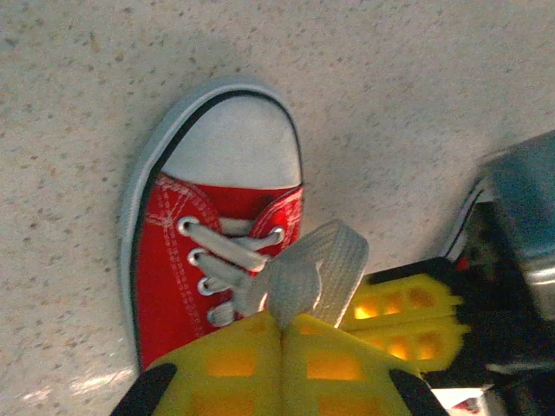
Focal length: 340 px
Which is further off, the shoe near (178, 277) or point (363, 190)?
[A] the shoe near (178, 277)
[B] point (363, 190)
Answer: [B]
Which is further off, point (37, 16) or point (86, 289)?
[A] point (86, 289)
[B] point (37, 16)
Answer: [A]
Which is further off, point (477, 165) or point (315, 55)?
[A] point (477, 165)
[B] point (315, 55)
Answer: [A]
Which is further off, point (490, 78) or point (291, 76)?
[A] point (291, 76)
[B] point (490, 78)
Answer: [B]
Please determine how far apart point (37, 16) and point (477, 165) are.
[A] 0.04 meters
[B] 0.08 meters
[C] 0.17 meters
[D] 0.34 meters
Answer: [D]
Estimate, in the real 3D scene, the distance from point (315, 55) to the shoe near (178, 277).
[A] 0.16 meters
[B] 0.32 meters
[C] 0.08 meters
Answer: [A]
